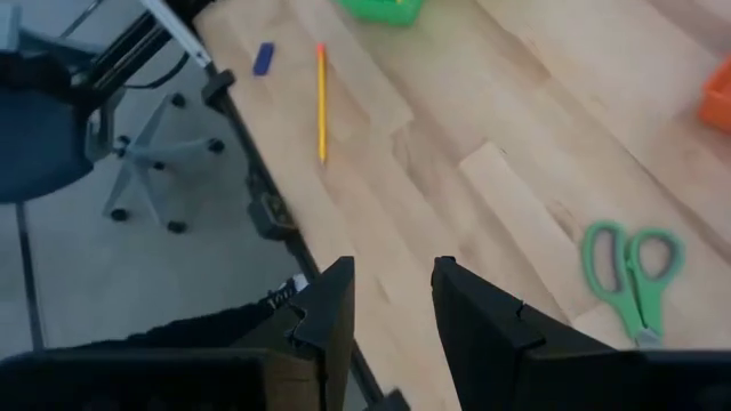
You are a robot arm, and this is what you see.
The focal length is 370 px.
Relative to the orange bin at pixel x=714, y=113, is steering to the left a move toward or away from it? away from
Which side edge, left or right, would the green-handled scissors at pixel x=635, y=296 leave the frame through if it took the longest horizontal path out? left
